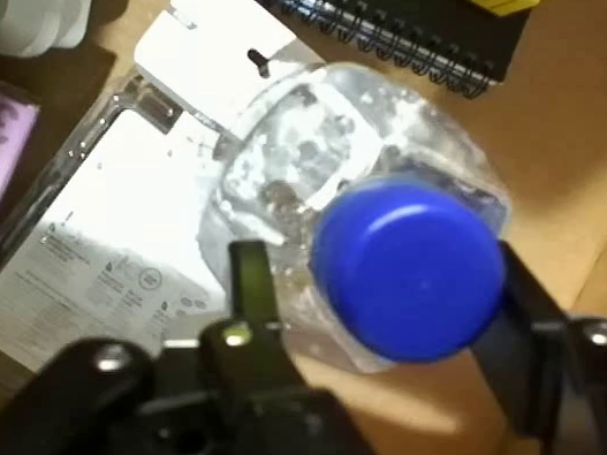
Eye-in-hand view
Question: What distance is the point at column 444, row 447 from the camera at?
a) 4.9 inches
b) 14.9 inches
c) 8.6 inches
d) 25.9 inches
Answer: b) 14.9 inches

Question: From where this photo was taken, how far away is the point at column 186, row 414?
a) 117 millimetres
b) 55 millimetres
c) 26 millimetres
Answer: a) 117 millimetres

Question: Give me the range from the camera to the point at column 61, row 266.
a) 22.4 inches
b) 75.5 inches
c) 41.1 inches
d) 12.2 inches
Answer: d) 12.2 inches

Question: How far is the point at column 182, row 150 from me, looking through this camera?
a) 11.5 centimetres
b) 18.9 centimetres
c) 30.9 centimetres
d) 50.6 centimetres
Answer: c) 30.9 centimetres

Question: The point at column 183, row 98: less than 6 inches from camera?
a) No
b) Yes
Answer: a) No

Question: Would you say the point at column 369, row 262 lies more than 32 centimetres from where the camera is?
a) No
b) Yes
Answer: a) No

